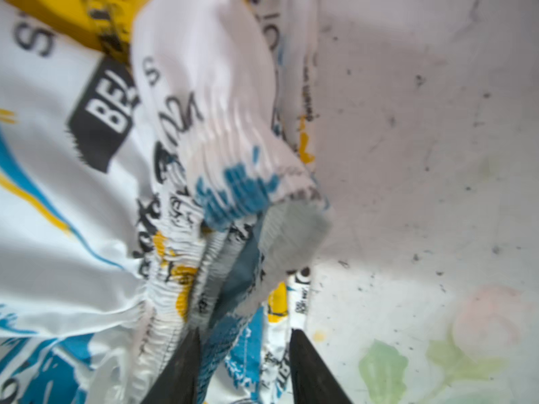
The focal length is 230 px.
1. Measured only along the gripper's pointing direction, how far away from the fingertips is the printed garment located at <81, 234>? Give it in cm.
The printed garment located at <81, 234> is 1.6 centimeters ahead.
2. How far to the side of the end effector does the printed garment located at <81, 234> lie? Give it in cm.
For the printed garment located at <81, 234>: 6.4 centimeters to the left.
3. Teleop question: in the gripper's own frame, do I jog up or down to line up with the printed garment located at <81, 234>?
For pointing at the printed garment located at <81, 234>, the required vertical shift in gripper coordinates is up.
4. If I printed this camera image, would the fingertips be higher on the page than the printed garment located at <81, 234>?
No.
